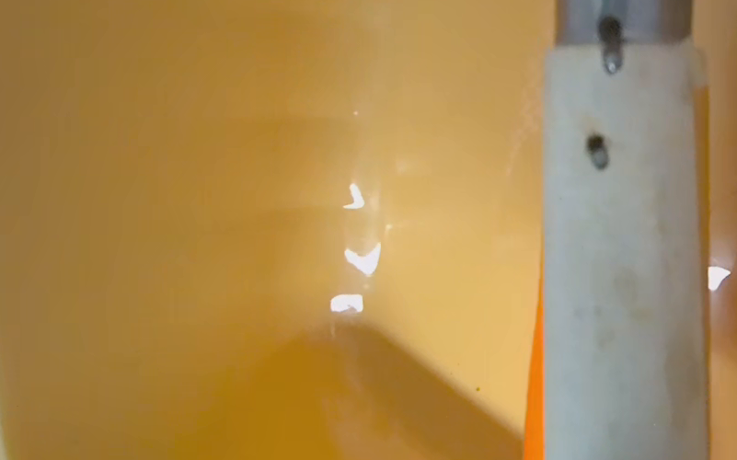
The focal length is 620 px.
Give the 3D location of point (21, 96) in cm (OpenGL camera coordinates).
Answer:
(-5.1, 2.0, -11.7)

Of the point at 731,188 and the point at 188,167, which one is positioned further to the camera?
the point at 188,167

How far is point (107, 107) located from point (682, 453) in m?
0.107

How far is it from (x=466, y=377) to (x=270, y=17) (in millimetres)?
87

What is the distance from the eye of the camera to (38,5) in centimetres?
11.3

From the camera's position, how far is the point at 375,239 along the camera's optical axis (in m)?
0.158

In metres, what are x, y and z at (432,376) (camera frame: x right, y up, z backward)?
(0.017, -0.034, -0.159)

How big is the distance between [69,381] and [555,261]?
0.107m

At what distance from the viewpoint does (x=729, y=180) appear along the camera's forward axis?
0.329ft

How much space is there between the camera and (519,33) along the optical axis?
0.118 m

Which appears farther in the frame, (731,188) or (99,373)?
(99,373)

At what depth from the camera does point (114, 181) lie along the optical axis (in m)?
0.131

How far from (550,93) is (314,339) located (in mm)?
121

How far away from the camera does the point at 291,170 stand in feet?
0.509

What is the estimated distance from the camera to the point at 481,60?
125mm

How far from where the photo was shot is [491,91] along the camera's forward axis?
0.126 m

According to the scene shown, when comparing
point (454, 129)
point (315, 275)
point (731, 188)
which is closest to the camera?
point (731, 188)

